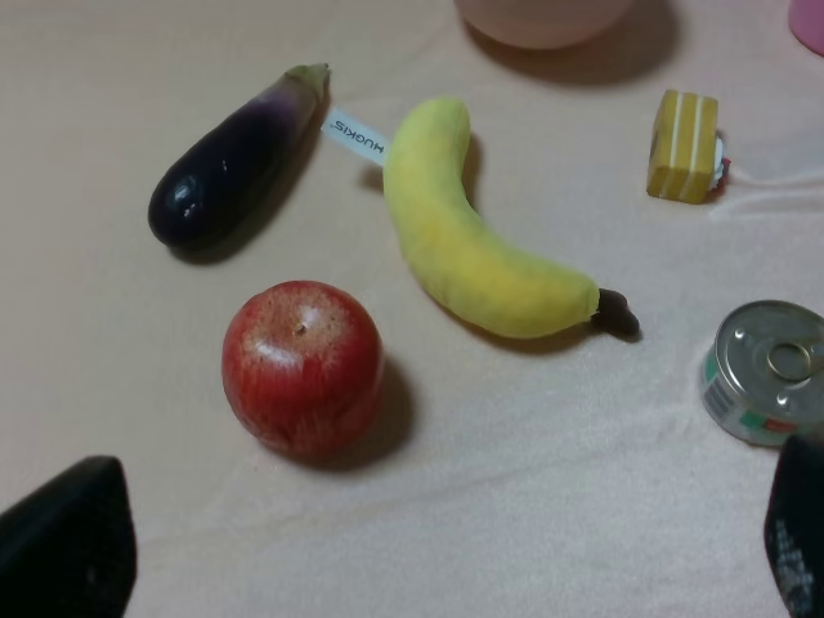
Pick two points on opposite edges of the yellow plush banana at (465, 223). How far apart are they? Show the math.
Physical span ≈ 14.3 cm
Edges: (395, 137), (555, 333)
Apparent span = √((555 - 395)² + (333 - 137)²) = 253 px
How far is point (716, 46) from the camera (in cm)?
54.0
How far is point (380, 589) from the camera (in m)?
0.348
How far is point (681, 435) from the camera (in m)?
0.386
